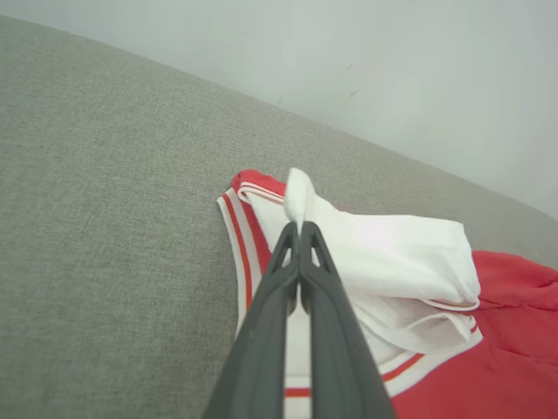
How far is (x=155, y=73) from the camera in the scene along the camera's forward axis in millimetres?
277

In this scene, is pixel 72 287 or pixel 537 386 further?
pixel 537 386

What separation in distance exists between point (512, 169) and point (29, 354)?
2.923 ft

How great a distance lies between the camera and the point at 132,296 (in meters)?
0.134

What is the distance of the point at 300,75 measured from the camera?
0.474 metres

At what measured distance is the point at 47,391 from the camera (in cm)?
10.4

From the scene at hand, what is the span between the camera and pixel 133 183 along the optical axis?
172mm

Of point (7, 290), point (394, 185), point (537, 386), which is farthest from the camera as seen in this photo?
point (394, 185)

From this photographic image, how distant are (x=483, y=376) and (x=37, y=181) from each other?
0.287m

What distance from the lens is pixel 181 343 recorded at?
12.9 centimetres

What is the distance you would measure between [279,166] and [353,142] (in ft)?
0.511

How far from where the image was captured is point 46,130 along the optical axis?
0.578 feet

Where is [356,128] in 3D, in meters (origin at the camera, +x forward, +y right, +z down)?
(0.555, 0.153, -0.162)

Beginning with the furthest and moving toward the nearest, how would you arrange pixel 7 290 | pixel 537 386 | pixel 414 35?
pixel 414 35 → pixel 537 386 → pixel 7 290

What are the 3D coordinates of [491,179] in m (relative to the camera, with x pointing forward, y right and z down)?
(0.686, 0.541, -0.076)

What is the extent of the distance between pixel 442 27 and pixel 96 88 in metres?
0.501

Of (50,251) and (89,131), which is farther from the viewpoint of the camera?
(89,131)

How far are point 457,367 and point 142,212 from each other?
211 millimetres

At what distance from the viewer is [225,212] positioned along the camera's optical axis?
182 millimetres

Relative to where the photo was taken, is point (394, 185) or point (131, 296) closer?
point (131, 296)

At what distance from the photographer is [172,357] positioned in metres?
0.125

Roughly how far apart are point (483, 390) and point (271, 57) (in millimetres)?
477

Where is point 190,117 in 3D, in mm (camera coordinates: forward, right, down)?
(237, -74, -76)
